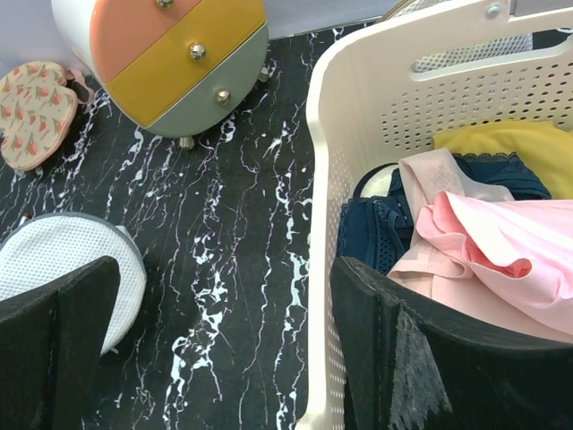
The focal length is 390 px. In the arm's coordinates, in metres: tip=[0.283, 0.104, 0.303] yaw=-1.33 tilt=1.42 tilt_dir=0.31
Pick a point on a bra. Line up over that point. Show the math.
Bra: at (518, 260)
Spot straight below the gripper: (306, 335)
Gap right in the image ~ 0.129 m
Gap up in the image ~ 0.028 m
Image right, in the arm's axes = (cos(yaw), sin(yaw)) = (cos(-1.33), sin(-1.33)) = (0.238, -0.971)
Image up, in the arm's axes = (-sin(yaw), cos(yaw)) = (0.971, 0.238)
Move = gap right * image right + gap up * image up = 0.129 * (0.238, -0.971) + 0.028 * (0.971, 0.238) = (0.058, -0.119) m
Goal = tip + move = (0.283, 0.104) + (0.058, -0.119) = (0.341, -0.015) m
Length of the move = sqrt(0.058**2 + (-0.119)**2) = 0.132 m
Already lined up (within 0.02 m)? 0.132 >= 0.02, so no
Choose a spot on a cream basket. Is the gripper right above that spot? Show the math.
Cream basket: at (331, 179)
Spot straight below the gripper: (306, 335)
Gap right in the image ~ 0.030 m
Gap up in the image ~ 0.122 m
Image right, in the arm's axes = (cos(yaw), sin(yaw)) = (cos(-1.33), sin(-1.33)) = (0.238, -0.971)
Image up, in the arm's axes = (-sin(yaw), cos(yaw)) = (0.971, 0.238)
Move = gap right * image right + gap up * image up = 0.030 * (0.238, -0.971) + 0.122 * (0.971, 0.238) = (0.126, 0.000) m
Goal = tip + move = (0.283, 0.104) + (0.126, 0.000) = (0.409, 0.104) m
Length of the move = sqrt(0.126**2 + 0.000**2) = 0.126 m
Lined up (within 0.02 m)? 0.126 >= 0.02, so no
